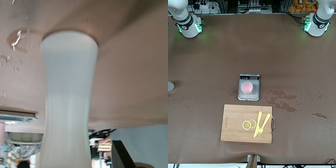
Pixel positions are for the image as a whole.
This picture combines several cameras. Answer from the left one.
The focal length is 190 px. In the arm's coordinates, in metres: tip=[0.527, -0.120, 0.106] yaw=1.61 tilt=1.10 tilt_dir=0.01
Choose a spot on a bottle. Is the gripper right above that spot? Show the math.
Bottle: at (65, 116)
Where the gripper would land: (62, 27)
Error right in the image: about 0.007 m
Error up in the image: about -0.013 m
Image right, in the arm's axes = (cos(yaw), sin(yaw)) = (cos(1.61), sin(1.61)) = (-0.039, 0.999)
Image up, in the arm's axes = (-sin(yaw), cos(yaw)) = (-0.999, -0.039)
Move = error right * image right + error up * image up = 0.007 * (-0.039, 0.999) + (-0.013) * (-0.999, -0.039) = (0.013, 0.007) m
Target = tip + move = (0.527, -0.120) + (0.013, 0.007) = (0.540, -0.113) m
Distance to move = sqrt(0.013^2 + 0.007^2) = 0.015 m
Lined up (within 0.02 m)? 0.015 < 0.02, so yes
